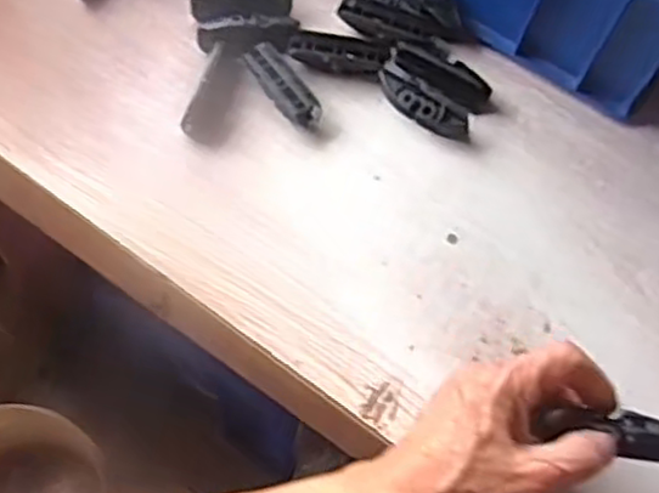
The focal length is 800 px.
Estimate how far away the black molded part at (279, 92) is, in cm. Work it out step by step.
Endpoints: (253, 45), (315, 132)
Real size: about 7.3 cm
Size in the image = sqrt((315 - 253)^2 + (132 - 45)^2) = 107 px
Depth = focal length * real size / size in the image = 800 * 7.3 / 107 = 54.6 cm
